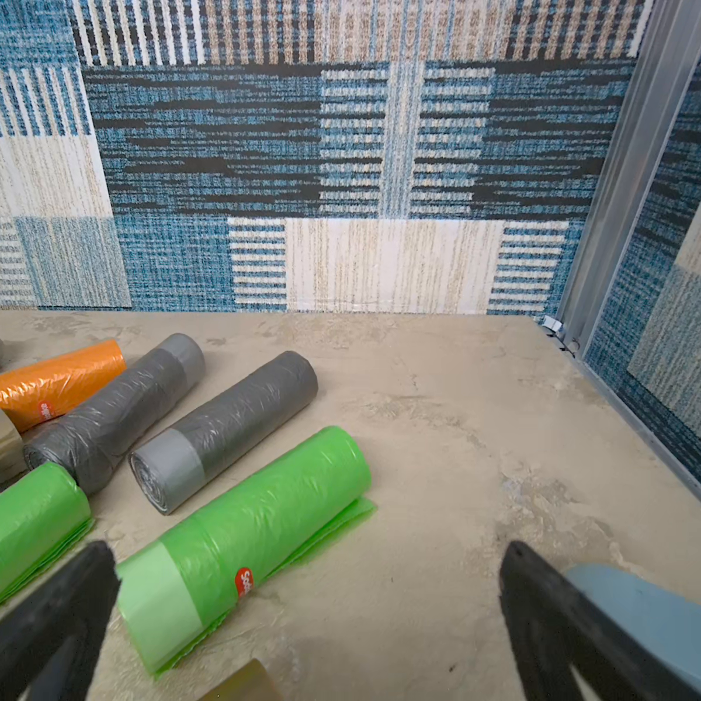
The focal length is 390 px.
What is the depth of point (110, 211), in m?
0.481
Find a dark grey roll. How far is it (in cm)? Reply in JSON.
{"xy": [179, 461], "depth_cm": 24.6}
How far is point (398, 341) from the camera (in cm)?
44.3
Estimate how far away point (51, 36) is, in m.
0.403
